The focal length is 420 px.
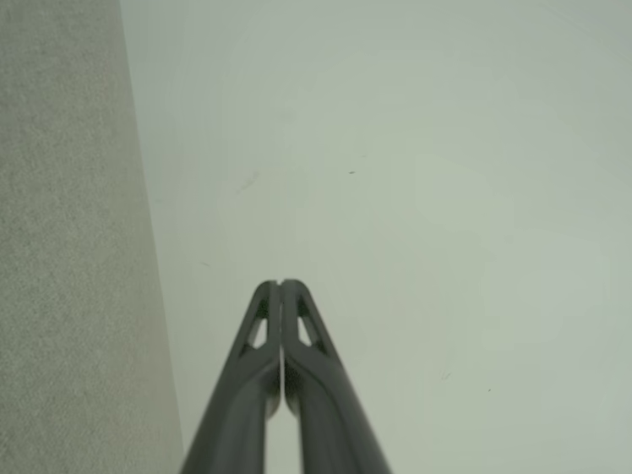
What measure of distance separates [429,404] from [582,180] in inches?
18.86

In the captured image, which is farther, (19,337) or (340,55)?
(340,55)

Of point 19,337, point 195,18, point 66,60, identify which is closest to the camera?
point 19,337

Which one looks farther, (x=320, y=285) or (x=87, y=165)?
(x=320, y=285)

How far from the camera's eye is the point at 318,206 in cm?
64.8

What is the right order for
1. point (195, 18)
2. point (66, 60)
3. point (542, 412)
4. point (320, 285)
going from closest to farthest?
point (66, 60) → point (195, 18) → point (320, 285) → point (542, 412)

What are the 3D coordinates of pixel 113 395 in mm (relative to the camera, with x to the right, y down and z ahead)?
(-135, 106, 264)

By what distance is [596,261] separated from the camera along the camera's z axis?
2.344 feet

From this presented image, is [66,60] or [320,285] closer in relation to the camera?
[66,60]

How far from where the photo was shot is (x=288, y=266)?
27.25 inches

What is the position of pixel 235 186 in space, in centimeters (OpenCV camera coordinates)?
(-12.5, -7.7, 62.6)

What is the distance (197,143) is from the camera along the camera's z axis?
593 millimetres

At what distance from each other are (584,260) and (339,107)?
1.542 ft

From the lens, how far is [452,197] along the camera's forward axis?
0.655m

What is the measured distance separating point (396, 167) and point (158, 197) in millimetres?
363

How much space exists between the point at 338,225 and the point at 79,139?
0.472 meters

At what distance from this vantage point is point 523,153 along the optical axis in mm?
633

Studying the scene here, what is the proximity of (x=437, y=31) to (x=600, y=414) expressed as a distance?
78.2cm

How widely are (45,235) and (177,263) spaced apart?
50.4cm

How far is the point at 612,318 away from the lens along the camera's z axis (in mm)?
761

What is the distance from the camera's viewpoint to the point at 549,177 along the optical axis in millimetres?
651

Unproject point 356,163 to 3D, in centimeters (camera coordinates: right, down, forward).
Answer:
(5.8, -10.8, 62.3)

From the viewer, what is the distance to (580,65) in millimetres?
585
